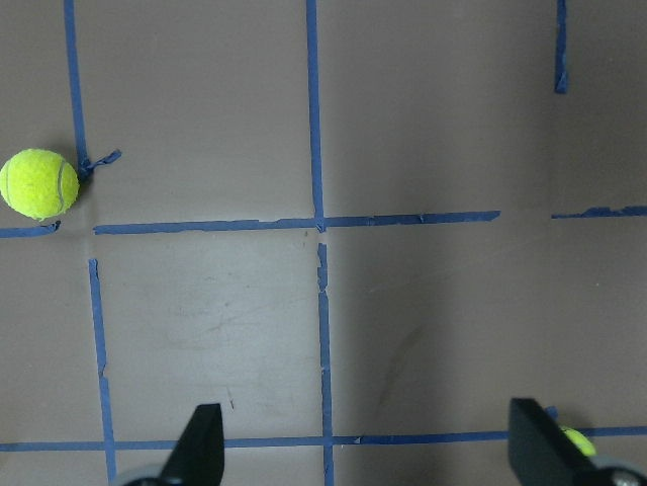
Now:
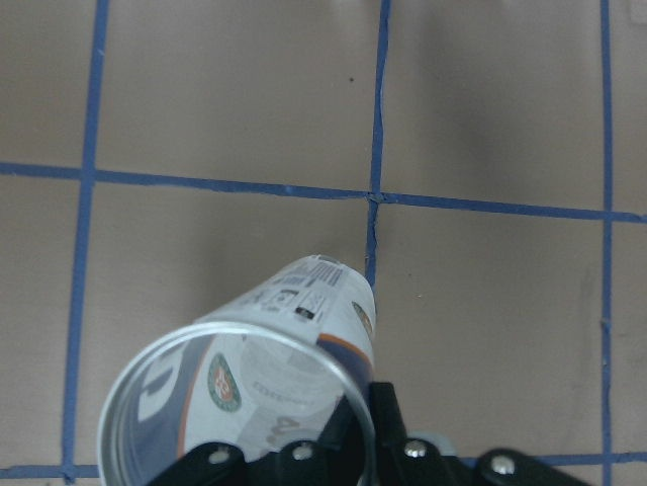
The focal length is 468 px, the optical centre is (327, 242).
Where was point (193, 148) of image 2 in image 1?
out of view
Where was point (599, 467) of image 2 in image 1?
out of view
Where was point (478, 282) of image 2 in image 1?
out of view
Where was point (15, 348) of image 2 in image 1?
[272, 129]
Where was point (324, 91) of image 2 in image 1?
out of view
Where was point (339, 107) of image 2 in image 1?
out of view
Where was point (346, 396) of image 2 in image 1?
on the gripper
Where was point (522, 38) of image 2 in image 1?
out of view
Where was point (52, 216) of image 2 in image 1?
[286, 17]
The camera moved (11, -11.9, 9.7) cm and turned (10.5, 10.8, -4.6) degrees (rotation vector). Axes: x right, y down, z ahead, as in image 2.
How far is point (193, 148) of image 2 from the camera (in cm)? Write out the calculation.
Match in image 1: out of view, so can't triangulate
Estimated depth ≈ 40.1 cm
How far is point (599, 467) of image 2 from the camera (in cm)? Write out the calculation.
Match in image 1: out of view, so can't triangulate
Estimated depth ≈ 45.3 cm
